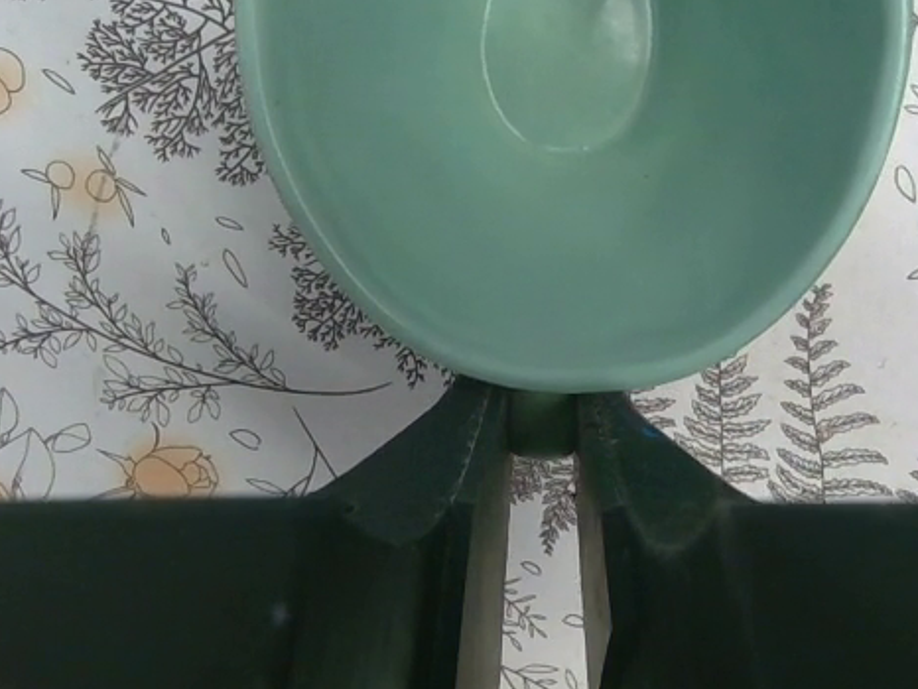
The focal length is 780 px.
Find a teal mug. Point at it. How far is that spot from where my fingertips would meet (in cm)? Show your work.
Where the fingertips would meet: pixel (542, 368), depth ≈ 14.9 cm
Teal mug: pixel (572, 46), depth ≈ 15.1 cm
Forward = object depth - fingertip depth = 15.1 - 14.9 = 0.2 cm
Right of the fingertips ≈ 0.6 cm
Down from the fingertips ≈ -6.3 cm
Total distance = sqrt(forward^2 + right^2 + down^2) = sqrt(0.2^2 + 0.6^2 + (-6.3)^2) = 6.3 cm
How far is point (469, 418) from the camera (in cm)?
10.5
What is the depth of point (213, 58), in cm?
16.0
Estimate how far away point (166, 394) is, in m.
0.17
